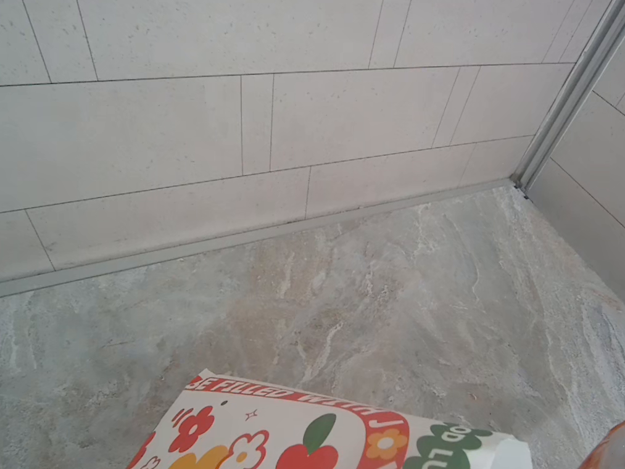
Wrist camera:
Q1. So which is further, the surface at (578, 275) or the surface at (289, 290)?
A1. The surface at (578, 275).

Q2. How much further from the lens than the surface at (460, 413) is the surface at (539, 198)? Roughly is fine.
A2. 346 mm.

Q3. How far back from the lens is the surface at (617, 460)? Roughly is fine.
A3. 237 mm.

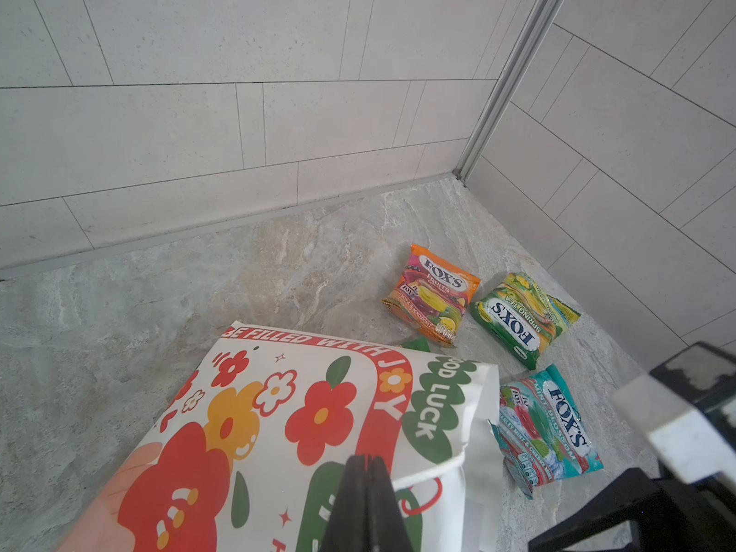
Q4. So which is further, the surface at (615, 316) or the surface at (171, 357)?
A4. The surface at (615, 316).

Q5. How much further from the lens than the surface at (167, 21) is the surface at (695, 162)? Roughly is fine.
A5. 155 mm.

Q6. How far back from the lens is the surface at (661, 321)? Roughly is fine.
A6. 580 mm.

